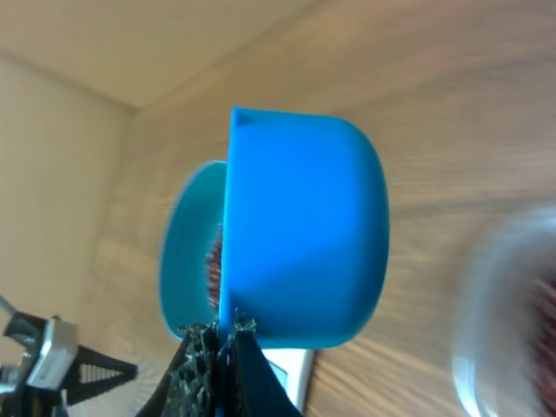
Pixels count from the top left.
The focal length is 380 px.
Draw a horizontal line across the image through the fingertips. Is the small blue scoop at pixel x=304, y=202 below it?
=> no
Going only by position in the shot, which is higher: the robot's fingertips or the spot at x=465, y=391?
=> the robot's fingertips
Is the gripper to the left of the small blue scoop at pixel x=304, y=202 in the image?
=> yes
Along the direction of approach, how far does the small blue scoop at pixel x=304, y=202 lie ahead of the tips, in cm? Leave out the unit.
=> 2
